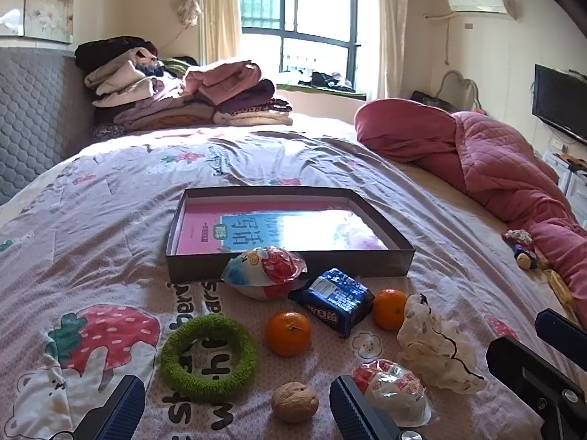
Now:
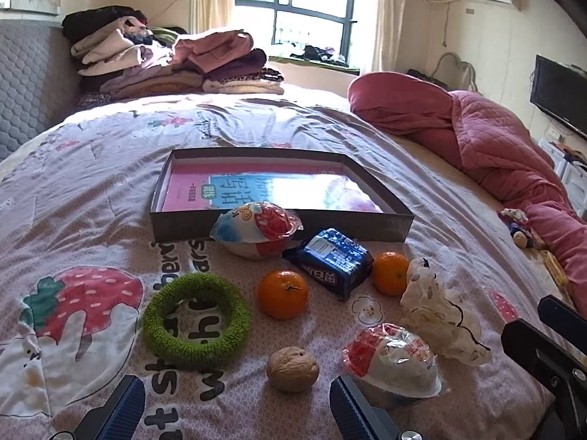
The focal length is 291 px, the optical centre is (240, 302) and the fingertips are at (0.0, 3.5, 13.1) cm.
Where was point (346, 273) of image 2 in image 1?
[346, 312]
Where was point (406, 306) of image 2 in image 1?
[402, 341]
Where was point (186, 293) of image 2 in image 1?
[199, 333]
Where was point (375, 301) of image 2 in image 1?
[375, 336]
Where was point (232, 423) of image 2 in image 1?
out of view
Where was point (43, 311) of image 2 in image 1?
[67, 345]
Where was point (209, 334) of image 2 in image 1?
[221, 370]
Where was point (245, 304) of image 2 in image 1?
[253, 343]
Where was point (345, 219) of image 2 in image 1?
[349, 257]
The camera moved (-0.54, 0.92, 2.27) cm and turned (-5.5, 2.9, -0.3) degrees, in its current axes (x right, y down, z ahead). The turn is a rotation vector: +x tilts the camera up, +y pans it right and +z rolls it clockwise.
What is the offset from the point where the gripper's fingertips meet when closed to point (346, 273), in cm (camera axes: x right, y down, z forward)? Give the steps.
In image 1: (346, 312)
Lens distortion: small
With the camera's turn undone = (346, 312) rotated by (5.5, -2.9, 0.3) degrees = (330, 285)
Disparity in x = 330 - 346 = -16 px
Pixels from centre = 330 - 240 = 90 px
Depth = (focal length * move right - pixels from centre * move ahead) / disparity = (291 * (-0.54) - 90 * 2.27) / (-16) = (-157.14 - 204.3) / (-16) = -361.44 / (-16) = 22.6 cm
Right of the camera: about 8.7 cm
Down from the camera: about -2.3 cm
From the fingertips = (right, down, depth) - fingertips = (8.7, -2.3, 22.6) - (0.0, 3.5, 13.1) = (8.7, -5.8, 9.5) cm
Is that point where the fingertips would close? no
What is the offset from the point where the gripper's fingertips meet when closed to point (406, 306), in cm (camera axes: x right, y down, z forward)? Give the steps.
In image 1: (402, 341)
Lens distortion: noticeable, but triangulation still works here
With the camera's turn undone = (402, 341) rotated by (5.5, -2.9, 0.3) degrees = (382, 313)
Disparity in x = 382 - 406 = -24 px
Pixels from centre = 382 - 240 = 142 px
Depth = (focal length * move right - pixels from centre * move ahead) / disparity = (291 * (-0.54) - 142 * 2.27) / (-24) = (-157.14 - 322.34) / (-24) = -479.48 / (-24) = 20.0 cm
Right of the camera: about 12.9 cm
Down from the camera: about 0.3 cm
From the fingertips = (right, down, depth) - fingertips = (12.9, 0.3, 20.0) - (0.0, 3.5, 13.1) = (12.9, -3.2, 6.9) cm
Is that point where the fingertips would close? no
